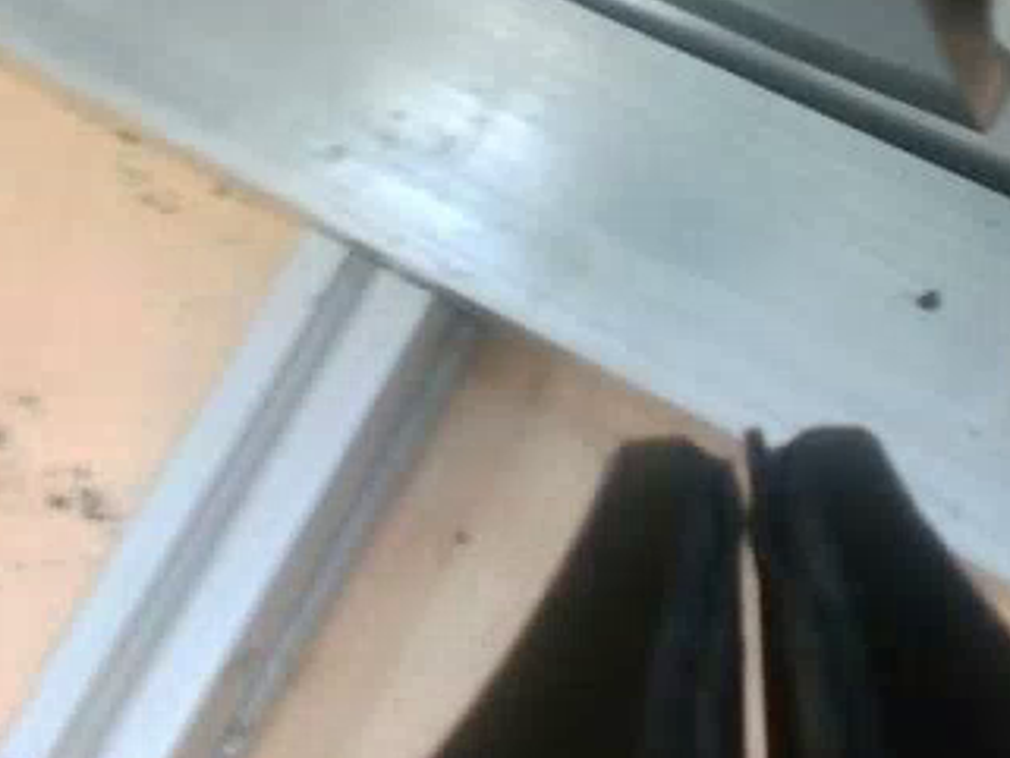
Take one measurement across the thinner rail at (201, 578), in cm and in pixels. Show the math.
Real span ≈ 3.5 cm
Endpoints: (126, 533), (305, 640)
Apparent span = √((305 − 126)² + (640 − 533)²) = 209 px
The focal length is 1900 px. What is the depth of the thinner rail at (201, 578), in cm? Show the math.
Depth = focal length × real span ÷ apparent span = 1900 × 3.5 ÷ 209 = 31.8 cm
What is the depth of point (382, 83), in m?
0.31
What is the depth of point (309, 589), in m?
0.32
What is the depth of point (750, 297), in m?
0.28
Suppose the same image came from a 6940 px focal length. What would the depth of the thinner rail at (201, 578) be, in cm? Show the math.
Depth = focal length × real span ÷ apparent span = 6940 × 3.5 ÷ 209 = 116.2 cm
